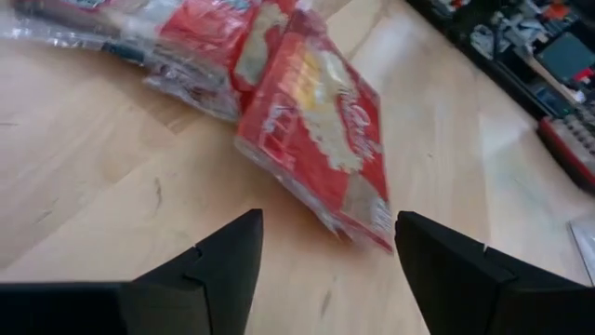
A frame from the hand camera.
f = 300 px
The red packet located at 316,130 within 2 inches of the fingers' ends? No.
